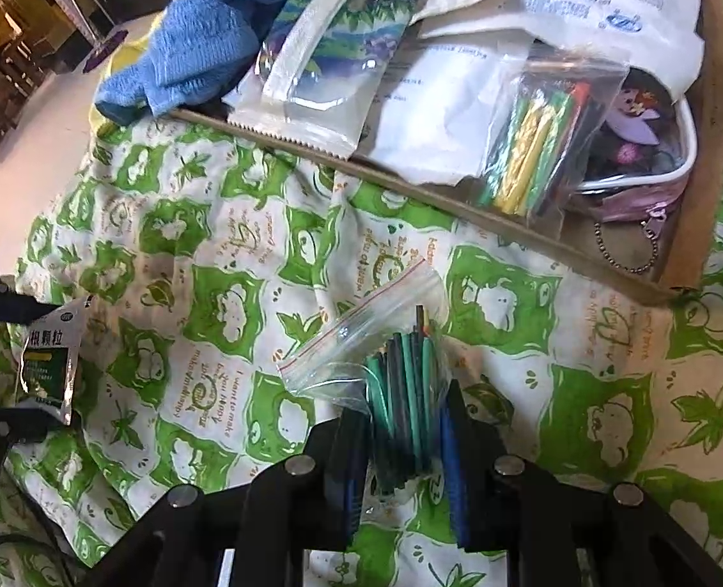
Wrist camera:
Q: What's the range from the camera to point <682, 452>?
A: approx. 7.8 centimetres
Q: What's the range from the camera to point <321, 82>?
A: approx. 14.4 centimetres
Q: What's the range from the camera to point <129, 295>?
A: approx. 19.2 centimetres
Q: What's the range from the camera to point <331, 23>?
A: approx. 14.1 centimetres
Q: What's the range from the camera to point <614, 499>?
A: approx. 5.9 centimetres
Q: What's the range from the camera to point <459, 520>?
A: approx. 6.8 centimetres
